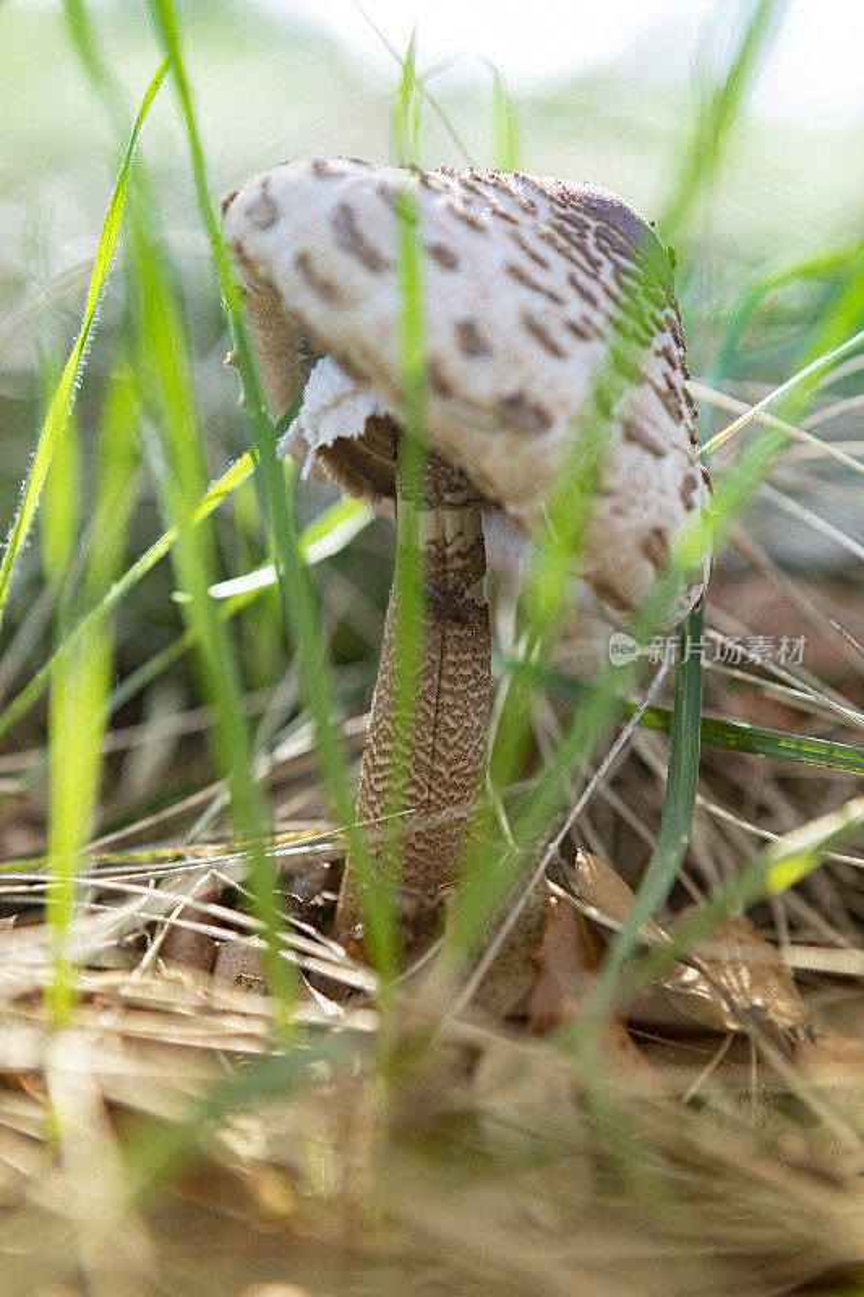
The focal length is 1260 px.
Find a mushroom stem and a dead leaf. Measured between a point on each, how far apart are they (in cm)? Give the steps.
Mushroom stem: at (432, 696), depth: about 27.8 cm
Dead leaf: at (723, 971), depth: about 26.2 cm
Difference across the image: about 8.3 cm
Depth difference = 27.8 - 26.2 = 1.6 cm
Total distance = sqrt(difference across the image^2 + depth difference^2) = sqrt(8.3^2 + 1.6^2) = 8.5 cm
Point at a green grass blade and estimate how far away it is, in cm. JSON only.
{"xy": [670, 819], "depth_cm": 24.1}
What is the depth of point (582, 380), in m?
0.207
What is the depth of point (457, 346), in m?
0.201
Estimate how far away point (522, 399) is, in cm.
20.3
